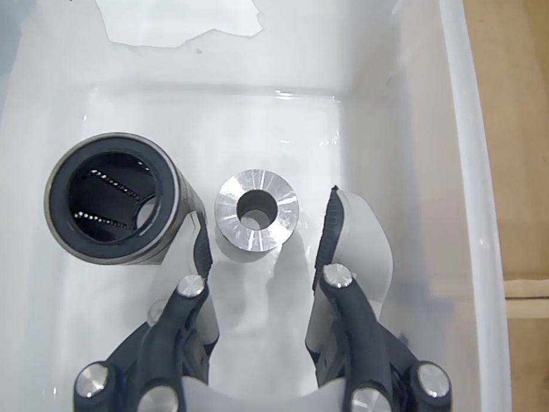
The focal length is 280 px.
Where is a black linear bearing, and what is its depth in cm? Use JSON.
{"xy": [112, 197], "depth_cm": 13.5}
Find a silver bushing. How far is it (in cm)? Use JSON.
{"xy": [257, 217], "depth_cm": 14.1}
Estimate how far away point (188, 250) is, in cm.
10.5
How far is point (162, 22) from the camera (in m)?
0.139
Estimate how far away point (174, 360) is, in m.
0.067
